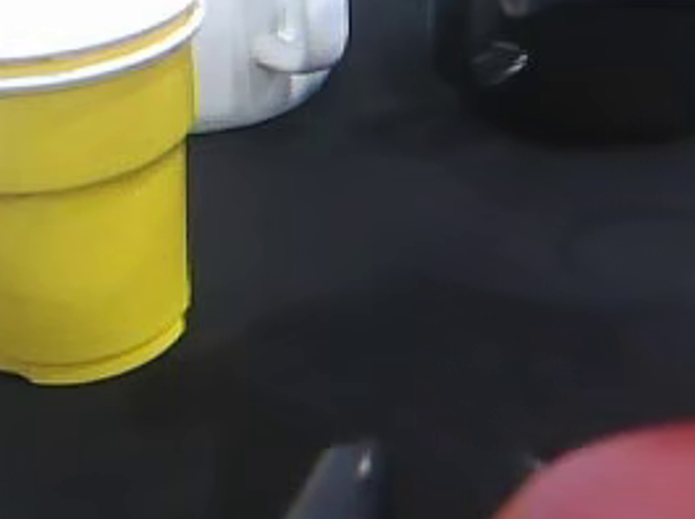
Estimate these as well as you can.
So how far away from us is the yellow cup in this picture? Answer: 25.5 cm.
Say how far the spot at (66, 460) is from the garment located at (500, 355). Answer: I can't see the garment here.
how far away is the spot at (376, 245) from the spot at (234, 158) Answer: 7.0 cm.
